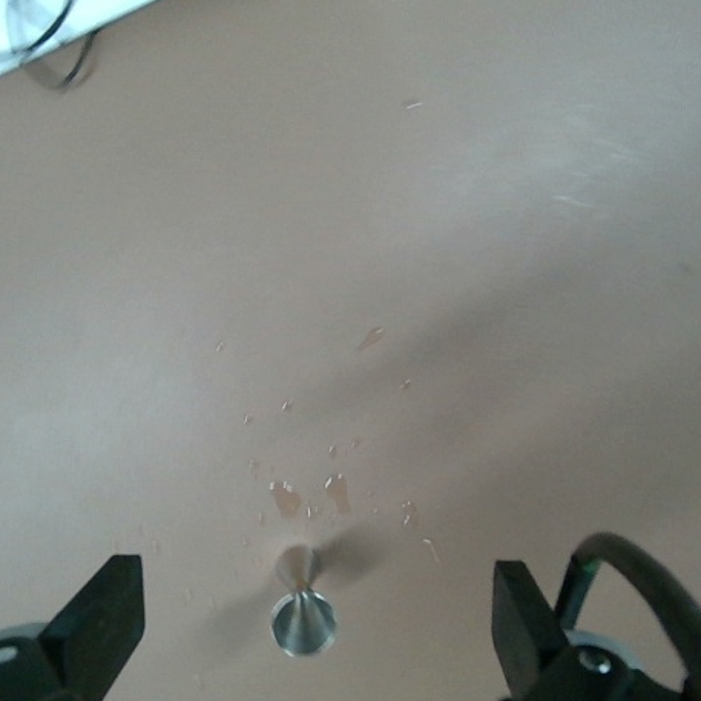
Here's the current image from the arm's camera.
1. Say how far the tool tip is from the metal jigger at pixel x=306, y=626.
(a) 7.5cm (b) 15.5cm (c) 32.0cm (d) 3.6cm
(c) 32.0cm
